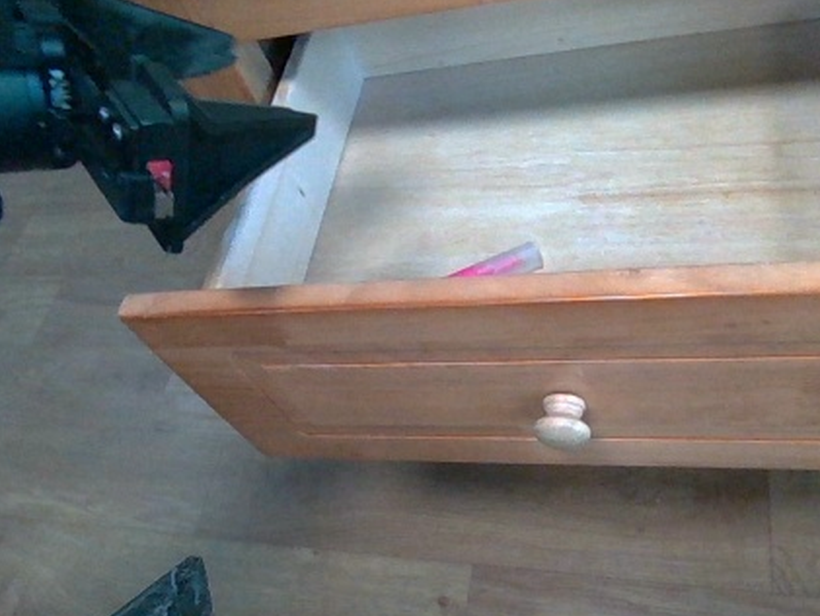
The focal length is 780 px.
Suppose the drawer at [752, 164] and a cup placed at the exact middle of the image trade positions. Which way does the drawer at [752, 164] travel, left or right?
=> left
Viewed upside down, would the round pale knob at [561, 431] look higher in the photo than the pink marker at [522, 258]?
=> yes
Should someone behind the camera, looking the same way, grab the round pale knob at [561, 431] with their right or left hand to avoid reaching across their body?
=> right
